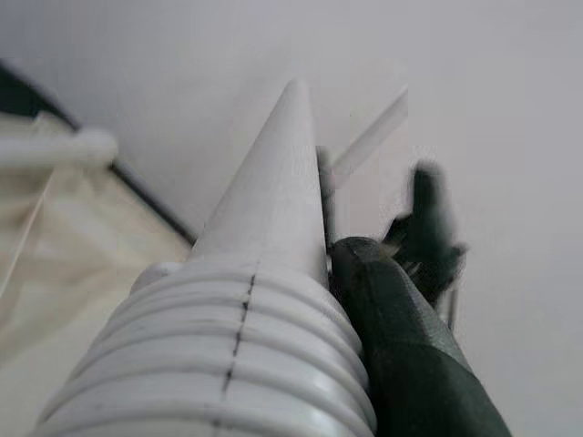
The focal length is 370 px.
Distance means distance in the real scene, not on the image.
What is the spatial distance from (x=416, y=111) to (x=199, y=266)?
620mm

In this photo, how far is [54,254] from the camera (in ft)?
1.077

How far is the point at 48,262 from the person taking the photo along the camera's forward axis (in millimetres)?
315

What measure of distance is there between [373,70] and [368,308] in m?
0.650

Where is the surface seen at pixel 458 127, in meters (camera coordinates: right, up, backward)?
(0.283, 0.160, -0.613)

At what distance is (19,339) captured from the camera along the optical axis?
0.240 metres

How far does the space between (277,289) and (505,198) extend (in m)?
0.652

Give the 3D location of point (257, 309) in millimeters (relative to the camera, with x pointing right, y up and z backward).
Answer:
(-7, -17, -71)

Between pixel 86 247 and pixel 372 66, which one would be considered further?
pixel 372 66

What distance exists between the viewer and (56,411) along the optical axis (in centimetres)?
6.0

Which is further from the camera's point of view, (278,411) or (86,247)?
(86,247)

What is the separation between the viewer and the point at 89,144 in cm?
44.8

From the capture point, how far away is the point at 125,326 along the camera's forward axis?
76mm

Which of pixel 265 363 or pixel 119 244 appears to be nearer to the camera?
pixel 265 363

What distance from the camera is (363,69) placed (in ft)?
2.109

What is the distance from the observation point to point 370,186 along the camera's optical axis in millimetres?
687

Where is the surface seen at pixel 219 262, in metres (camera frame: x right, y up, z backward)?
(-0.016, -0.009, -0.082)

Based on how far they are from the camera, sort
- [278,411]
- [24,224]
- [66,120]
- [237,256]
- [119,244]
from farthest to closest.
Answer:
[66,120] > [119,244] > [24,224] > [237,256] > [278,411]

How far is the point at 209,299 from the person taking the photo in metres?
0.075

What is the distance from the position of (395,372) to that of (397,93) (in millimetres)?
668

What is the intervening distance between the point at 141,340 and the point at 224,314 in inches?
0.63

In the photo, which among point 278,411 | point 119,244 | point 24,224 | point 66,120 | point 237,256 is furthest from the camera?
point 66,120

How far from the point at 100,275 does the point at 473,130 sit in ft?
1.946
